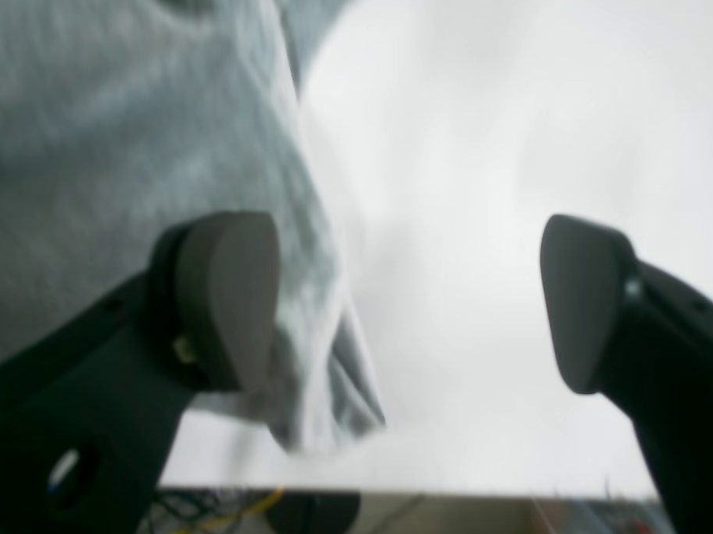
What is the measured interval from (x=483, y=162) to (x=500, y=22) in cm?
6.5

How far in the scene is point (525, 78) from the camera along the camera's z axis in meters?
0.191

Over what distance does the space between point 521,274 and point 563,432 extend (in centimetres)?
7.9

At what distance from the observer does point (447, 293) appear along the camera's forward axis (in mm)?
195

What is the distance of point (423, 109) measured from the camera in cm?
19.2

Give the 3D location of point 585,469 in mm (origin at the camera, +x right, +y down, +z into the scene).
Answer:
(111, 99, 195)

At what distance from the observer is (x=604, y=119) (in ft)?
0.628

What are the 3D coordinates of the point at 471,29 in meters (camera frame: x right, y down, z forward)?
(0.053, -0.110, 0.191)

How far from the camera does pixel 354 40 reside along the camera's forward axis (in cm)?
18.9

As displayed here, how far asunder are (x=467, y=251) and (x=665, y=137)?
0.114 meters

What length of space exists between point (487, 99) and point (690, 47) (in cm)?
10.3

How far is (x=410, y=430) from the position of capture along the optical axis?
0.645 ft

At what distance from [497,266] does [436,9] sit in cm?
12.1

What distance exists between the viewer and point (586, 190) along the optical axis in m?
0.194

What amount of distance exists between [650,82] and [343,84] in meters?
0.146

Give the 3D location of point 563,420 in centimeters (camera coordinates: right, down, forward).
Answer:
(9.9, 7.4, 19.4)

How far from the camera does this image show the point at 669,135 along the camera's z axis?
0.626ft

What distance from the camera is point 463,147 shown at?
0.193m
